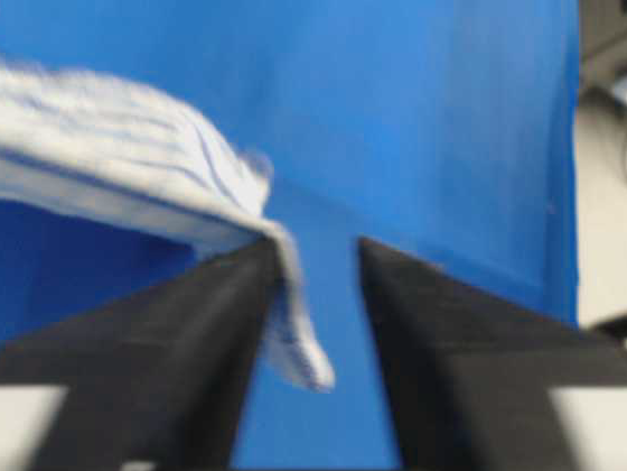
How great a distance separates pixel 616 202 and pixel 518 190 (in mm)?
1336

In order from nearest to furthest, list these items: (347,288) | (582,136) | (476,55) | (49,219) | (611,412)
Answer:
1. (611,412)
2. (49,219)
3. (347,288)
4. (476,55)
5. (582,136)

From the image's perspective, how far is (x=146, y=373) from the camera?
94 millimetres

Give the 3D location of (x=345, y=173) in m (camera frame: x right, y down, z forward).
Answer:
(0.014, -0.027, 0.310)

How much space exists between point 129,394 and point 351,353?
0.648ft

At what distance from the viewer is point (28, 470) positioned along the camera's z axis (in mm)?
86

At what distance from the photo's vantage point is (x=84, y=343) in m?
0.096

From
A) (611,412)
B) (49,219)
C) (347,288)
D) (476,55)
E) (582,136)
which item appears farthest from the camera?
(582,136)

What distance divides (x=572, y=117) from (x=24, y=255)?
307 millimetres

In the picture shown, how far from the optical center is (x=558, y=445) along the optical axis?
0.088 m

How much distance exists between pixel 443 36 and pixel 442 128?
0.056m

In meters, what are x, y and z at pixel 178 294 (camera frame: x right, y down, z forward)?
(-0.022, 0.010, 0.118)

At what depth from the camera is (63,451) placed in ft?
0.291

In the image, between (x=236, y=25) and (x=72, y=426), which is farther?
(x=236, y=25)

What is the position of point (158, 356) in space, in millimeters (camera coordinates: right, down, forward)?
(-21, 16, 98)

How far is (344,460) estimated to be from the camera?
0.871 ft

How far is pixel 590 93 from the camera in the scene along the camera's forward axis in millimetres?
1643

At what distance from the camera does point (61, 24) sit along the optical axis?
25.9 centimetres

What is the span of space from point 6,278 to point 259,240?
102mm

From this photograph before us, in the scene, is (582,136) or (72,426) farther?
(582,136)

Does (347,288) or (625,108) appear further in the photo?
(625,108)

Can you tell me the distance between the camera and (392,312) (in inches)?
5.00

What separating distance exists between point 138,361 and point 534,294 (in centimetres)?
28.7
